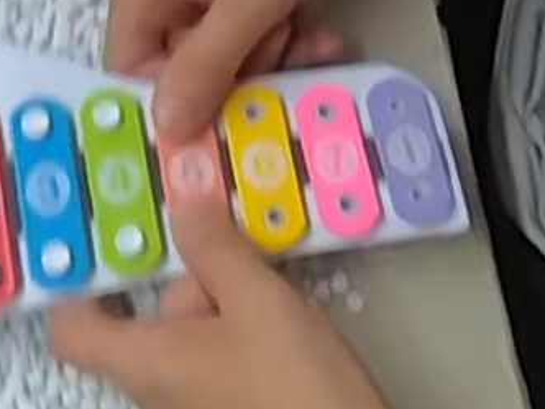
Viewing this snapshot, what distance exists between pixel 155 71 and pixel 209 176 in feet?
0.164

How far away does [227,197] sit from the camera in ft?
1.224

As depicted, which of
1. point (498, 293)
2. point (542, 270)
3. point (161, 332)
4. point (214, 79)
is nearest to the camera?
point (161, 332)

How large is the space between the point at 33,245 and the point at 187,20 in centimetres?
10.6

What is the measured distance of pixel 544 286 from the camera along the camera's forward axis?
0.486 meters

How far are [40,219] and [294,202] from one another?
0.097 meters

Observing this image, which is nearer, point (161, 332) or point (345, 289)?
point (161, 332)

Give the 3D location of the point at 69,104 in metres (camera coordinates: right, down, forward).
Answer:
(-0.079, -0.039, 0.376)

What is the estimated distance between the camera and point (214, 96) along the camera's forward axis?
1.206 ft

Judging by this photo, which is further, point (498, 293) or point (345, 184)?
point (498, 293)

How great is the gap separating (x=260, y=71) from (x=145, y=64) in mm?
46

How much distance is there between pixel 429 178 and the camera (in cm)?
37.6

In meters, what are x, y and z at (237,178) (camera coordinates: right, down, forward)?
(-0.013, -0.010, 0.370)

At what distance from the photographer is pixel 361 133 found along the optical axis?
38.0cm

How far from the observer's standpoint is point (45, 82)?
38.4 centimetres

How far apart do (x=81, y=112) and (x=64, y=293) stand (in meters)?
0.069

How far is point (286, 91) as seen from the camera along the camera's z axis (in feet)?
1.258

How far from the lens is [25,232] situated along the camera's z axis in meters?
0.367

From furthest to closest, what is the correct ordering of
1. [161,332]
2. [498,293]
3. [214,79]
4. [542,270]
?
[542,270] > [498,293] > [214,79] > [161,332]

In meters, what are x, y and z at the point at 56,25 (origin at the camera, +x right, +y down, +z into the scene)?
(-0.093, -0.077, 0.417)

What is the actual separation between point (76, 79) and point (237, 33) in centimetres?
7.2

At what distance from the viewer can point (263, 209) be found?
1.213 ft

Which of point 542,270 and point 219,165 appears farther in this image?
point 542,270
